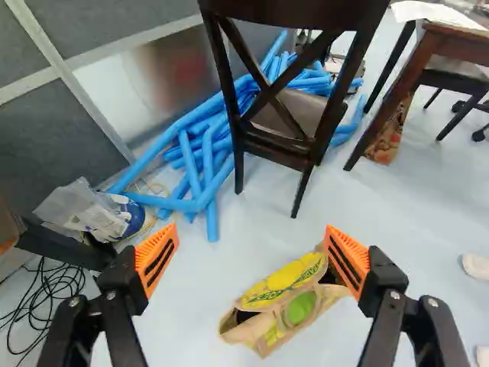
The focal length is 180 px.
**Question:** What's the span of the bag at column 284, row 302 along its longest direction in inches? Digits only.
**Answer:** 13.4

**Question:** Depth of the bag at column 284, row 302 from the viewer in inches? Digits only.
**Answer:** 21.5

